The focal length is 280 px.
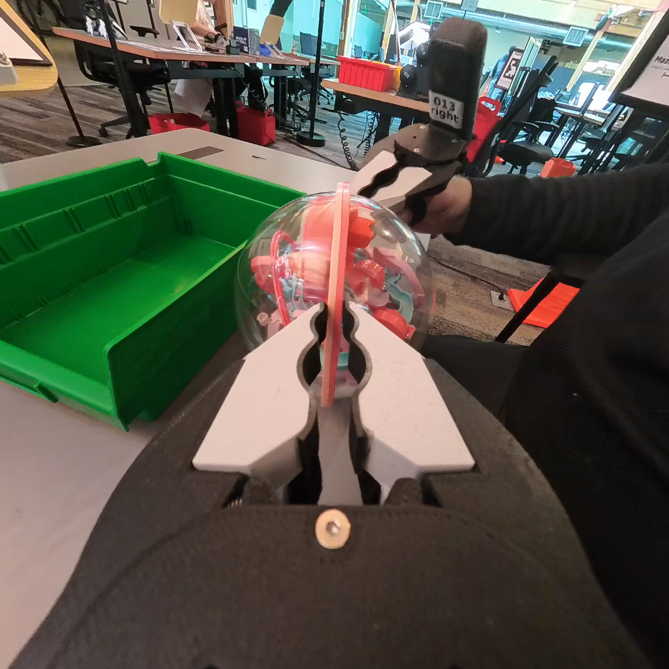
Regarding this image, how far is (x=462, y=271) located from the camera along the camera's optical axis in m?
1.867

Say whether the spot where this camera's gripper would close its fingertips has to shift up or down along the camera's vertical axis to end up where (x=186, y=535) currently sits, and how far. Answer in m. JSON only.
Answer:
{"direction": "down", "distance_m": 0.050}

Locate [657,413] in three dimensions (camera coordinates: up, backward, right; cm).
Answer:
(-4.9, -17.5, 20.2)

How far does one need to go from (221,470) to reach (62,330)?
0.322m

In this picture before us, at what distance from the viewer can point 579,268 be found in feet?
1.157

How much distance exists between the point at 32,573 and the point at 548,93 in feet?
22.400

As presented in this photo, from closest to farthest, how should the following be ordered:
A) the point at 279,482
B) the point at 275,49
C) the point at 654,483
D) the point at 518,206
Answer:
the point at 279,482 → the point at 654,483 → the point at 518,206 → the point at 275,49

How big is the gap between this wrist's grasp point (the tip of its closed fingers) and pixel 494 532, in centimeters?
11.6

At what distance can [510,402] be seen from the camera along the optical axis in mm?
295

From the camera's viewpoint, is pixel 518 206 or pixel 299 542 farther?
pixel 518 206

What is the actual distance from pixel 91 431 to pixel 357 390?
0.795ft

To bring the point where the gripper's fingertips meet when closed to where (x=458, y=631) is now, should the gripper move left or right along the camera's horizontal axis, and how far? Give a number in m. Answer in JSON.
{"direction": "right", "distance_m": 0.017}

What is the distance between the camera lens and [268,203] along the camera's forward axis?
1.185 feet

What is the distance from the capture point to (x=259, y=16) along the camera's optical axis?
4.630 meters

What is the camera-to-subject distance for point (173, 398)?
0.241 m

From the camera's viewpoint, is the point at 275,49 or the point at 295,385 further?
the point at 275,49

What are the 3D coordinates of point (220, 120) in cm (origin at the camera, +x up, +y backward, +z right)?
(217.5, -285.5, -116.4)

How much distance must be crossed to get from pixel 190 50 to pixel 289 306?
2925 millimetres

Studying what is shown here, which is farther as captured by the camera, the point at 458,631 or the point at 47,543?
the point at 47,543

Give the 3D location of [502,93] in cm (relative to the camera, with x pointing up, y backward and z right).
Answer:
(220.7, -256.7, 154.1)

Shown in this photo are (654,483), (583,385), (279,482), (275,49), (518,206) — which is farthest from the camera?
(275,49)

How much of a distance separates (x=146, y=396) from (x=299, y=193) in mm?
274

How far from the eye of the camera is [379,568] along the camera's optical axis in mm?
44

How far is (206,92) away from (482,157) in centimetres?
275.3

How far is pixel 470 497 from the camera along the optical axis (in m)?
0.057

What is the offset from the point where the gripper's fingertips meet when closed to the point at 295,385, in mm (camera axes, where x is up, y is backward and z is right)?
(-31, 67, -12)

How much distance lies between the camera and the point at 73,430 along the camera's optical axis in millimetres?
215
